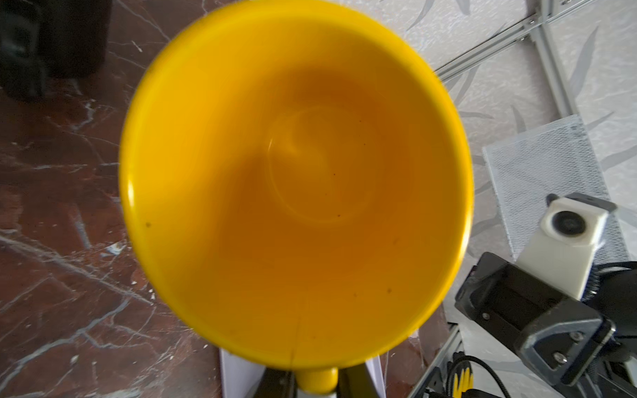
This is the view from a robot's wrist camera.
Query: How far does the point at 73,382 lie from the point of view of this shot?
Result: About 7.0 in
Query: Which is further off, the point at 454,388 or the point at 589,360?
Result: The point at 454,388
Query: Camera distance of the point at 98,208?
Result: About 8.2 in
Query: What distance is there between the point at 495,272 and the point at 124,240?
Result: About 13.8 in
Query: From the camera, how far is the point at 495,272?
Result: About 9.0 in
